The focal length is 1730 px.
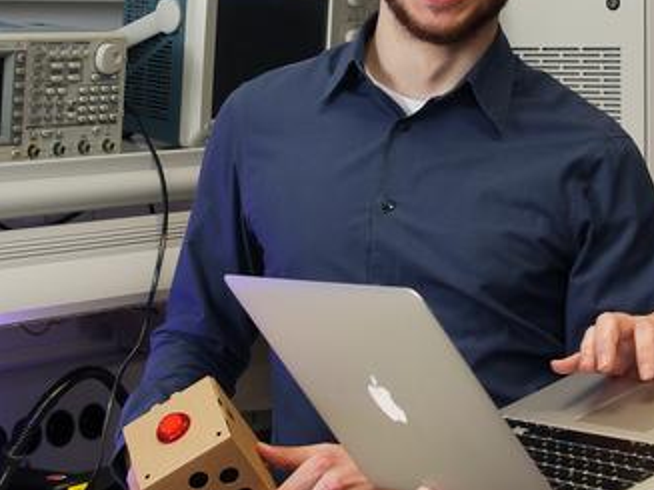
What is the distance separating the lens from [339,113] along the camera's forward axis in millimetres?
1781

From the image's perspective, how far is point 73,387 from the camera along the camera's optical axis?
245 cm

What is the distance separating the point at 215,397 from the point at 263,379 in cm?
101

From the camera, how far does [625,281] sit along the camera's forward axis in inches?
65.9

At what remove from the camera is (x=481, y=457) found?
122cm

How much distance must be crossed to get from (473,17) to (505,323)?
0.30 metres

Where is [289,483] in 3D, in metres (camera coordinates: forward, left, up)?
(1.54, 0.03, -0.21)

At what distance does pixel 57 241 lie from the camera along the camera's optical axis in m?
2.06

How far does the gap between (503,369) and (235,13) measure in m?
0.89

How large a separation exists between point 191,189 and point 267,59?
11.1 inches

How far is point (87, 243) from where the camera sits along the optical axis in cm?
210

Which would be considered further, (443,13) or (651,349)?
(443,13)

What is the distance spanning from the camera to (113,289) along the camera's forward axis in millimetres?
2087

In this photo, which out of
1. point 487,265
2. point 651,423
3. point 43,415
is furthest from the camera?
point 43,415

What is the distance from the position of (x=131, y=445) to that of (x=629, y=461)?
19.8 inches

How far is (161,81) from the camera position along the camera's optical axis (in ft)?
7.92

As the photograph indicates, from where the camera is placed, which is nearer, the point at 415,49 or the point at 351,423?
the point at 351,423

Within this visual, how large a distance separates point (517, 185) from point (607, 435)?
409 millimetres

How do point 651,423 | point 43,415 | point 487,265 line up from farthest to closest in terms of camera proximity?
point 43,415 → point 487,265 → point 651,423

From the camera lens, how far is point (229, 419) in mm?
1565

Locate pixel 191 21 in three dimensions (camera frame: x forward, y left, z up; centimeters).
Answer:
(237, 19, 31)

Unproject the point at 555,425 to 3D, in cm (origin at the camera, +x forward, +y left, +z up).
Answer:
(138, -18, -14)

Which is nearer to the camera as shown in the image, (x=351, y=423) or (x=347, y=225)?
(x=351, y=423)
